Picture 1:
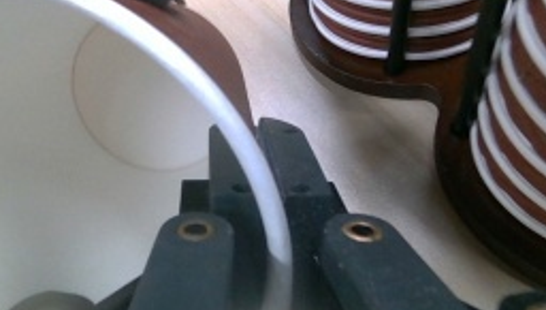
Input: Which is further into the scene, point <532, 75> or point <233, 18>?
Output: Point <233, 18>.
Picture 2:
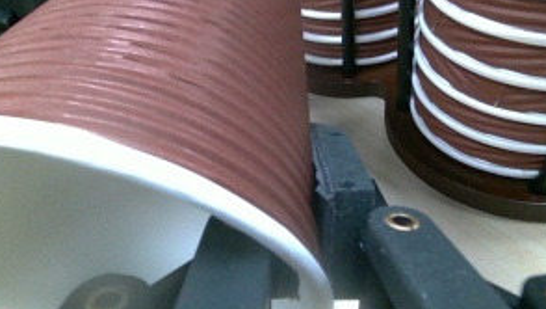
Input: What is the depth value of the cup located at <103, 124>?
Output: 5.6 centimetres.
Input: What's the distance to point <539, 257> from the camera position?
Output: 14.9 centimetres.
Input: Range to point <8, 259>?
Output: 11.8 centimetres.
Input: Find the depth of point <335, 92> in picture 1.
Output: 21.5 centimetres.
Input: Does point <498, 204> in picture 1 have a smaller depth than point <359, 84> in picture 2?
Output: Yes.
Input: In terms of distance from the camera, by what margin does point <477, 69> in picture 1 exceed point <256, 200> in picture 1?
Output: 7.9 centimetres.
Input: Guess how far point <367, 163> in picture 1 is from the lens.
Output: 19.5 centimetres.
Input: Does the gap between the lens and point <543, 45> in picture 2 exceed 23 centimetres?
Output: No.
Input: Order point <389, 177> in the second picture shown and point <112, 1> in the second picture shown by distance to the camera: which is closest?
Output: Point <112, 1> in the second picture shown.
